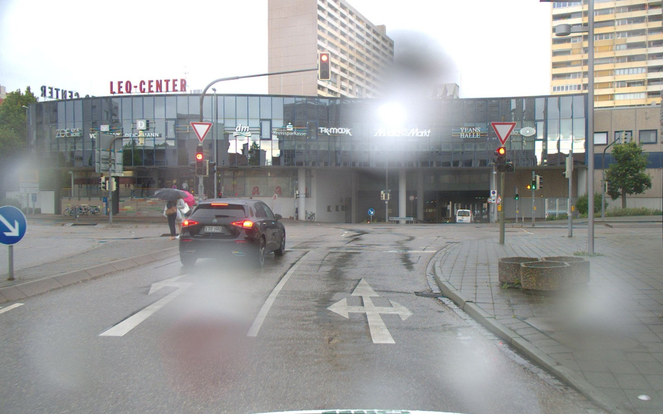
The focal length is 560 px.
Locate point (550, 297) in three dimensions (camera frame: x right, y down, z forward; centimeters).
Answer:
(316, 132, 823)

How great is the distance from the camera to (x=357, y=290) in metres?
9.34

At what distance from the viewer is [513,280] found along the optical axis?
9302 mm

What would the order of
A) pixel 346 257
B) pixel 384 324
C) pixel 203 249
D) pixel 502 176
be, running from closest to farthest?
pixel 384 324, pixel 203 249, pixel 346 257, pixel 502 176

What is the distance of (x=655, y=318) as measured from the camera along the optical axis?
686 centimetres

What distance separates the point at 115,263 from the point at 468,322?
288 inches

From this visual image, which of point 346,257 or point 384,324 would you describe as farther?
point 346,257

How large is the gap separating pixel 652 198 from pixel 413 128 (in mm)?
27076

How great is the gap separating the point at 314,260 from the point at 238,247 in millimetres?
2598

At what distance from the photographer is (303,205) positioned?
200ft

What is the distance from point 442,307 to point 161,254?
26.1 ft

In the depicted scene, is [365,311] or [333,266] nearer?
[365,311]

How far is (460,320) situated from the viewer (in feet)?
24.3

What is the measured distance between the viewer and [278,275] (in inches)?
435

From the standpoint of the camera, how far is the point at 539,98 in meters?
57.8

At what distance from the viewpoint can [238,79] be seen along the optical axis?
69.5ft

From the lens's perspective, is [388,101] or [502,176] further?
[502,176]

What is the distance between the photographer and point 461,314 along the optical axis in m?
7.88

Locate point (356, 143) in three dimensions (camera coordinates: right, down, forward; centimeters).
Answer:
(209, -606, 5906)

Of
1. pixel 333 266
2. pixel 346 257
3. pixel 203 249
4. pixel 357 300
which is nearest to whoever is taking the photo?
pixel 357 300

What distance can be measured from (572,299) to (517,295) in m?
0.93

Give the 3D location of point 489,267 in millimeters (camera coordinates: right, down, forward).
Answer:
(3165, 1266, 11602)

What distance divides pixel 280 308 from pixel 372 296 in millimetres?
1554
